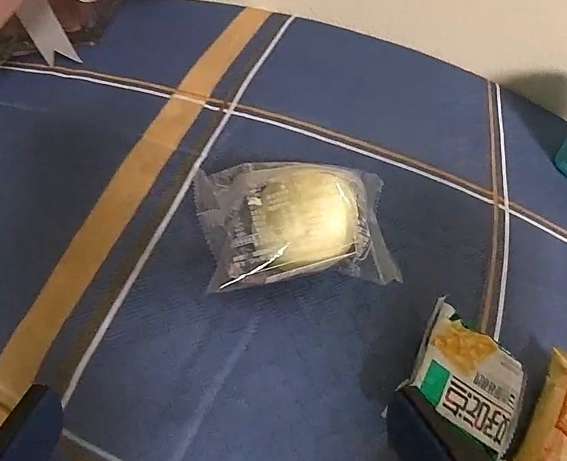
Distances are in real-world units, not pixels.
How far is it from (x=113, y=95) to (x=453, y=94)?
0.874 feet

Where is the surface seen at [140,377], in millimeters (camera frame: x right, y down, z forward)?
(-66, 68, 179)

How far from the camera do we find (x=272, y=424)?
0.175 metres

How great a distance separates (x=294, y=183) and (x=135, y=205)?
0.096 meters

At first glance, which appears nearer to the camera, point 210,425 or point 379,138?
point 210,425

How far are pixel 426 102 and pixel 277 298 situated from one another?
0.662 feet

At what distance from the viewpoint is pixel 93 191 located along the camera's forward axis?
0.759 feet

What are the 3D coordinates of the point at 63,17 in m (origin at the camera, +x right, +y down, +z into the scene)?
(-0.171, -0.181, 0.278)

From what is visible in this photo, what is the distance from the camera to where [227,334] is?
19.6cm

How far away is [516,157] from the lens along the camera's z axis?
0.290 meters

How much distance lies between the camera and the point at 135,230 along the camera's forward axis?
0.220 metres

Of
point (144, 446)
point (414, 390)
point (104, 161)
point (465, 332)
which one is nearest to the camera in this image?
point (414, 390)

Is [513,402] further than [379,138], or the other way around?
[379,138]

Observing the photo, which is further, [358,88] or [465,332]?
[358,88]

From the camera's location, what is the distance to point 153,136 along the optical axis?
25.8cm

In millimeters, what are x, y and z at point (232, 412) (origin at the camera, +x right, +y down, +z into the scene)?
(-22, 82, 176)

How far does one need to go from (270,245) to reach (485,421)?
130 millimetres

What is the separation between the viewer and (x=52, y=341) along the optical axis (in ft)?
0.595

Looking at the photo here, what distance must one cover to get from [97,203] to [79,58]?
0.455 feet

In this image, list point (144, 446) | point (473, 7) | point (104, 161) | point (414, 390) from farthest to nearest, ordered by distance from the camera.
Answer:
point (473, 7) → point (104, 161) → point (144, 446) → point (414, 390)

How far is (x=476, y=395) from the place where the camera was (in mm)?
170

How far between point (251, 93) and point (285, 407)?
0.687 feet

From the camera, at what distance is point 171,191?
0.236 metres
